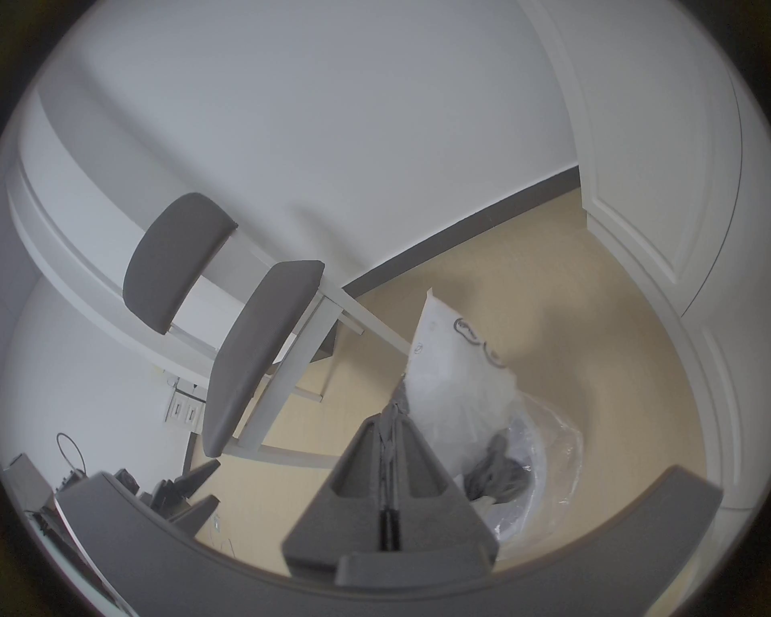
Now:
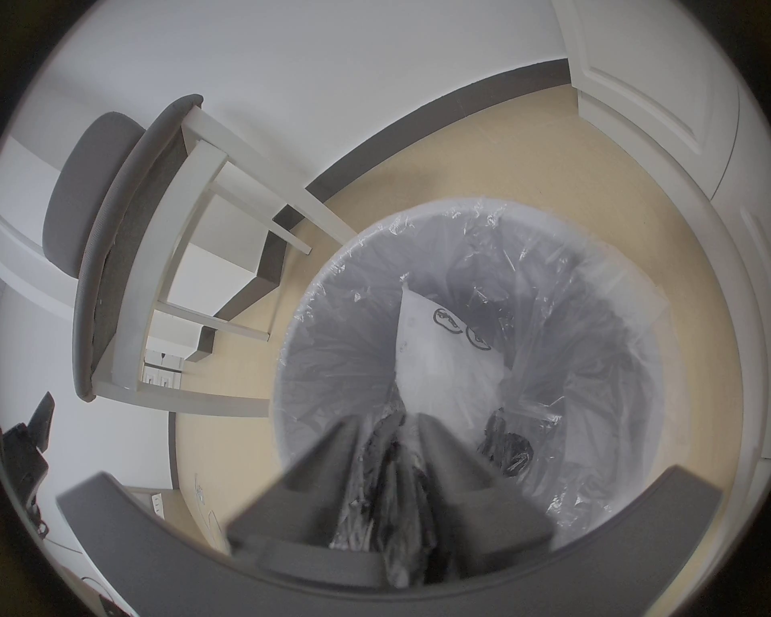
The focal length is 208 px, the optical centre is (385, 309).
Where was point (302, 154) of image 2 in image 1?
[361, 252]
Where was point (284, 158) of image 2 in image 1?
[345, 253]
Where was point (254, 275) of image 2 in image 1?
[317, 349]
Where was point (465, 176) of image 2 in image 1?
[492, 291]
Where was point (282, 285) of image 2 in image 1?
[335, 356]
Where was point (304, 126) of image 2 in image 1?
[364, 231]
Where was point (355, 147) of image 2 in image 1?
[403, 249]
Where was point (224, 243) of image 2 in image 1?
hidden
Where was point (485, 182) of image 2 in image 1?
[506, 301]
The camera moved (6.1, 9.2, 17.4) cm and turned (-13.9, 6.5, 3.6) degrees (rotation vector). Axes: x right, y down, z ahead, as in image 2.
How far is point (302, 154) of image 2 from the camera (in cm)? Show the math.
Same point in image 1: (361, 252)
Lens distortion: too large to triangulate
Depth ≈ 55.5 cm
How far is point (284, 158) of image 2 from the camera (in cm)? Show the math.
Same point in image 1: (345, 253)
Lens distortion: too large to triangulate
Depth ≈ 55.3 cm
